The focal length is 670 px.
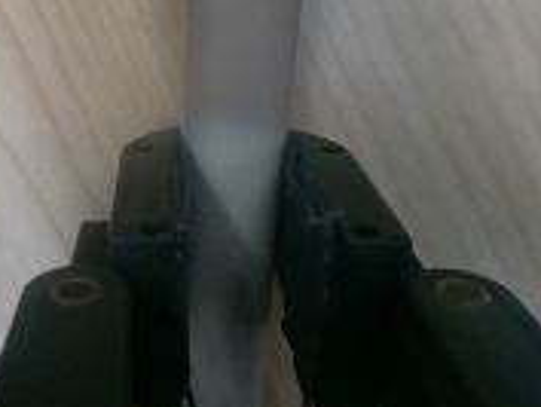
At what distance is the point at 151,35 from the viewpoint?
111 millimetres

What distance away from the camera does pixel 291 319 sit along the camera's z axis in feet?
0.291

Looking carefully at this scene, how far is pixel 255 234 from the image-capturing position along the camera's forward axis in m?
0.089

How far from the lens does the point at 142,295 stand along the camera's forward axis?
76 millimetres

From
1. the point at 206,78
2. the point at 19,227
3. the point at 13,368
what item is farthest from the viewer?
the point at 19,227

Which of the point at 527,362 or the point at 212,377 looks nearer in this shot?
the point at 527,362

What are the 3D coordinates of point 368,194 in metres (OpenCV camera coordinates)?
(0.011, -0.001, 0.084)

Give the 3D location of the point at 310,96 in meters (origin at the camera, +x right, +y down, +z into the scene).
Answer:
(0.006, -0.019, 0.116)

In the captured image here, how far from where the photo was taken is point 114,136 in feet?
0.360

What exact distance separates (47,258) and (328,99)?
5.5cm

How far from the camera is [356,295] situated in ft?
0.256

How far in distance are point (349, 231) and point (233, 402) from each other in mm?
30

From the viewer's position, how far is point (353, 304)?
0.078 meters

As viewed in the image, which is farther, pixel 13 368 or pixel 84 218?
pixel 84 218

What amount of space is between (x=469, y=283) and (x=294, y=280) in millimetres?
21

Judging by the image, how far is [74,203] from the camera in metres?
0.108

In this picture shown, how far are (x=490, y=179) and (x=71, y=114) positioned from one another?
7.3 cm
